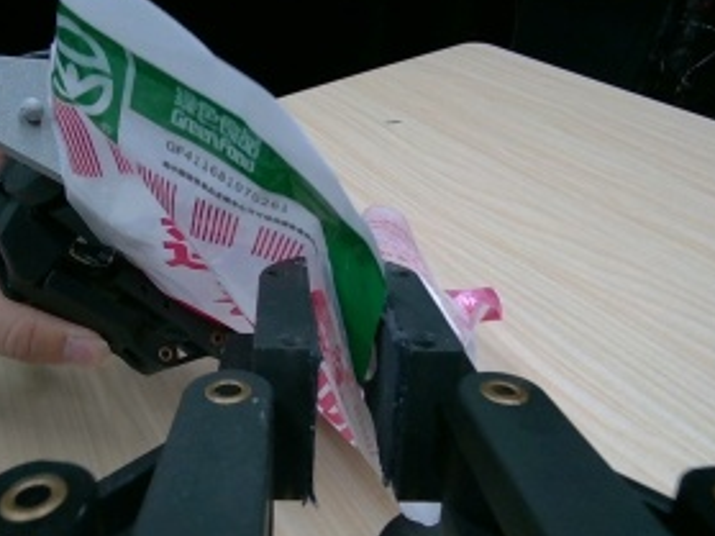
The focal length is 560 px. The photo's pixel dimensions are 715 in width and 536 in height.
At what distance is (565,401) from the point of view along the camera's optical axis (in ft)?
0.921

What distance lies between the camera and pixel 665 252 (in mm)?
372

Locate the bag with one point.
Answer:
[180, 165]

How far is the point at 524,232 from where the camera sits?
385 mm

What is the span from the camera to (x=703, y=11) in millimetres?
1746

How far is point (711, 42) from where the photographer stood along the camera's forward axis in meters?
1.796

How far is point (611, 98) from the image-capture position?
0.548m

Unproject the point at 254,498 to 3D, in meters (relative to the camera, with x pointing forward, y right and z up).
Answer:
(0.054, -0.010, -0.023)

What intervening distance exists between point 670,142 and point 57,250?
478 millimetres

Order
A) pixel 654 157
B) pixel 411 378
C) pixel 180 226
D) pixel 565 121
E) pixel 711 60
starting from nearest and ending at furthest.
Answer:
pixel 411 378
pixel 180 226
pixel 654 157
pixel 565 121
pixel 711 60

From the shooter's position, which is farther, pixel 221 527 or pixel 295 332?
pixel 295 332

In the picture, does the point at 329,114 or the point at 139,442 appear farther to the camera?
the point at 329,114

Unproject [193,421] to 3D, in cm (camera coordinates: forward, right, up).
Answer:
(6.5, -2.0, -1.9)

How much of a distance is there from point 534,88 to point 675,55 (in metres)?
1.510

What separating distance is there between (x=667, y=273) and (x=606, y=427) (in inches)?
5.14

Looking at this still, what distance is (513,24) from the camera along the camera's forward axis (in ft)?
5.071

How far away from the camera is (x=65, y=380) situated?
10.93 inches

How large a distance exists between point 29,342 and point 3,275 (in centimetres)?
2.5
